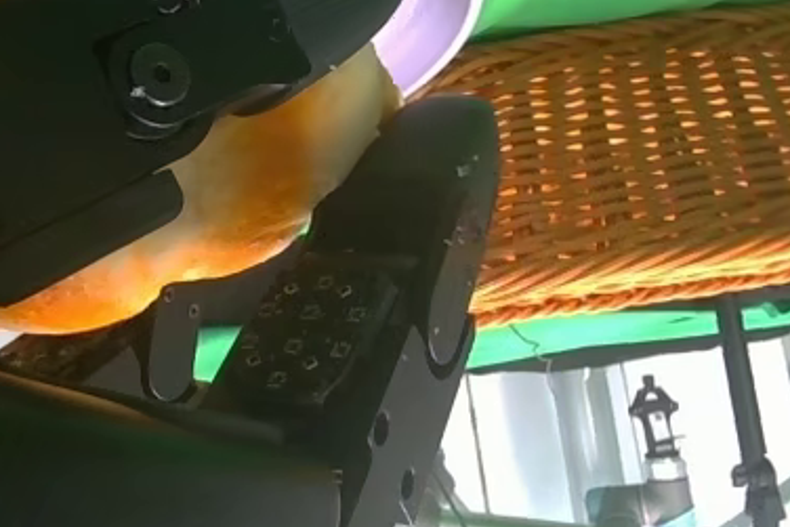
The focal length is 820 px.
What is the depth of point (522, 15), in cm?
23.7
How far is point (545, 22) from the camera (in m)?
0.247
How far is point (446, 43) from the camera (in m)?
0.201
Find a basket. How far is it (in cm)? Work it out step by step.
Pixel: (707, 152)
Endpoints: (663, 18), (703, 296)
Span in pixels = sqrt((703 - 663)^2 + (296 - 18)^2) = 281 px
Actual span ≈ 8.9 cm
Distance = focal length * actual span / span in pixels = 820 * 8.9 / 281 = 26.0 cm
